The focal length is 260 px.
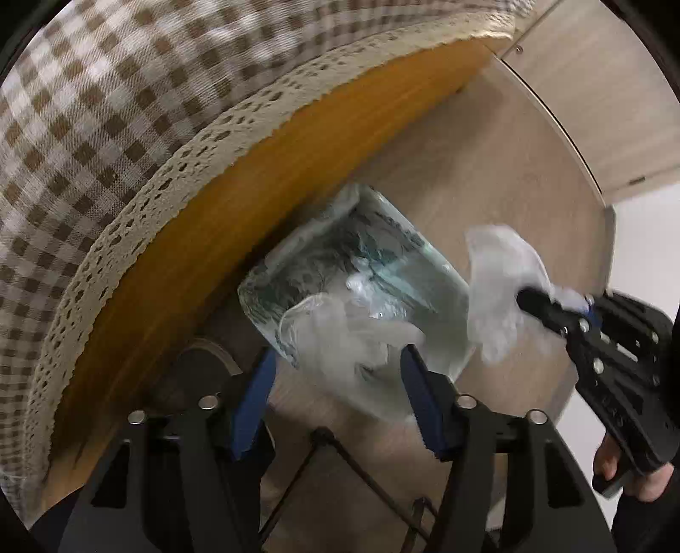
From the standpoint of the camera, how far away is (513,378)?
574 mm

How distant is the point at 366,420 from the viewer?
0.51 metres

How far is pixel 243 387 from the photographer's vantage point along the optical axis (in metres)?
0.09

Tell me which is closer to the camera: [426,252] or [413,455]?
[426,252]

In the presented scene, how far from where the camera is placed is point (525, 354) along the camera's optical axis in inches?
23.23

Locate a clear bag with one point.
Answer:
(369, 272)

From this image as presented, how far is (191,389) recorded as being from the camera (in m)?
0.42

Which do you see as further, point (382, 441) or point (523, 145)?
point (523, 145)

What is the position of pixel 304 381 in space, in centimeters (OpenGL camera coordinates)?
(-6.9, -19.4, -49.7)

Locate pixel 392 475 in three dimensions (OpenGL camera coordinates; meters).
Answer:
(0.128, -0.459, -0.497)

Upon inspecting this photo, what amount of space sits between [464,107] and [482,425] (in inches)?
35.25

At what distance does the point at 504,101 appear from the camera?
2.221 feet

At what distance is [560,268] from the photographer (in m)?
0.62

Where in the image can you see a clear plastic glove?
(340, 327)

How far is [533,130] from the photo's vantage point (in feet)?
2.27

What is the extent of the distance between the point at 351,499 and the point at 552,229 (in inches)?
39.02

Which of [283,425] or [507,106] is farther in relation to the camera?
[507,106]

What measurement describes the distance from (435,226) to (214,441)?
0.57 meters

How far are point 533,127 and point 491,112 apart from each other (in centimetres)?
27.0
